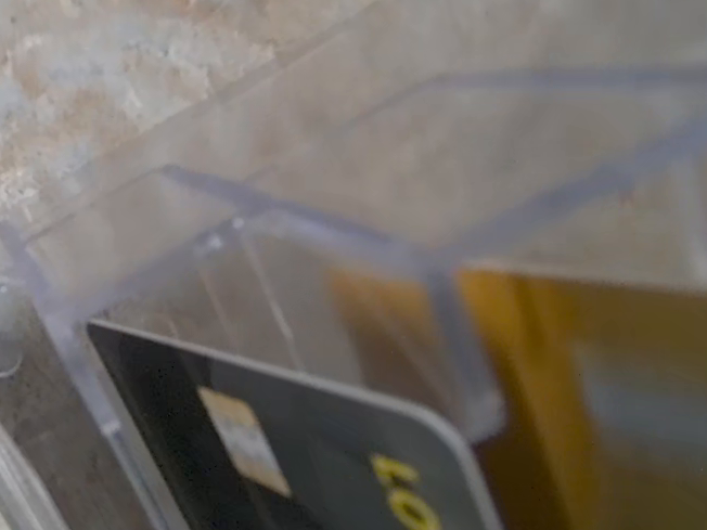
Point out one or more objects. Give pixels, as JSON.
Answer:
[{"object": "clear acrylic stand", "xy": [53, 450]}]

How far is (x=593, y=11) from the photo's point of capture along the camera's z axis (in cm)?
13.9

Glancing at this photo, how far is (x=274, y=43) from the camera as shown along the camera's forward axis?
0.396 feet

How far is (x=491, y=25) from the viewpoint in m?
0.134

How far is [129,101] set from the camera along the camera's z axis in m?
0.113
